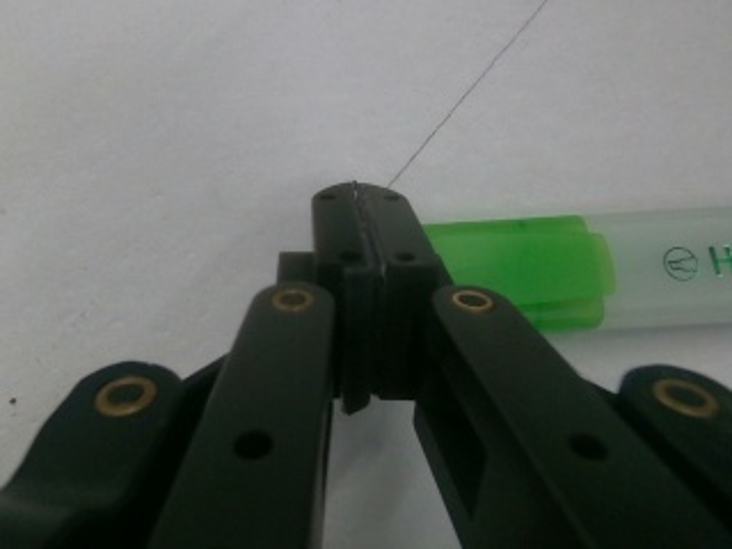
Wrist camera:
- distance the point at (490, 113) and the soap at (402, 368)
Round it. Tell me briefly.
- I don't see the soap anywhere in the frame.
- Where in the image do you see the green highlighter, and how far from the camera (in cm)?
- (623, 268), 10 cm
